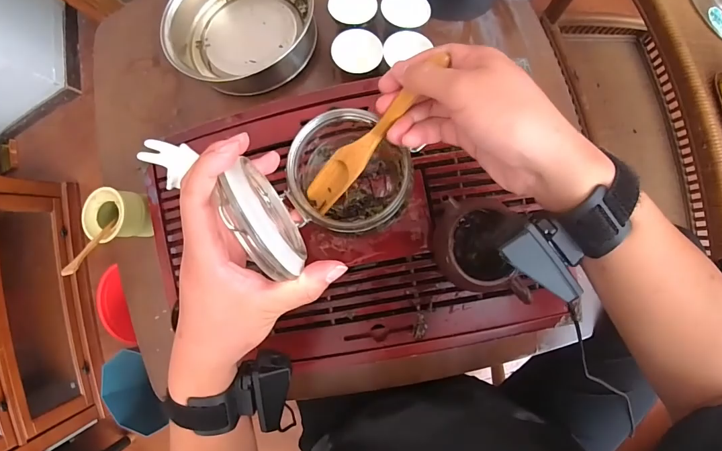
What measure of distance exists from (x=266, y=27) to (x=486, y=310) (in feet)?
1.276

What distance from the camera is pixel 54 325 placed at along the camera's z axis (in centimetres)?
101.8

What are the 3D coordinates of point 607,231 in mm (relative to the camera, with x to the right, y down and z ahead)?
(142, -3, 207)

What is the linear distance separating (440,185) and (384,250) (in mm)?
83

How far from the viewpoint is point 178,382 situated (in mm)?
259

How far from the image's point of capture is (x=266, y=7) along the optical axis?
0.439 m

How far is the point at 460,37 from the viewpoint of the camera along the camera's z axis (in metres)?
0.460

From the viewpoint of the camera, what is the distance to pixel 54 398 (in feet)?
3.187

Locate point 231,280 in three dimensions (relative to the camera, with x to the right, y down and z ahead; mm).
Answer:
(-80, 33, 245)

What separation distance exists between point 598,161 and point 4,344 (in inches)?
47.27

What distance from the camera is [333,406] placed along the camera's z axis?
0.521 m

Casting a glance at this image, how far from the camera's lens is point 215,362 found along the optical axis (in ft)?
0.837

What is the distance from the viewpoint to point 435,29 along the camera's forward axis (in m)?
0.453

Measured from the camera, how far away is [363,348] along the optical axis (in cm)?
39.6

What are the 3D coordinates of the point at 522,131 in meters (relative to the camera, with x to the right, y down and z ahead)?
(0.090, -0.054, 0.213)

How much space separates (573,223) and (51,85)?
1.508m
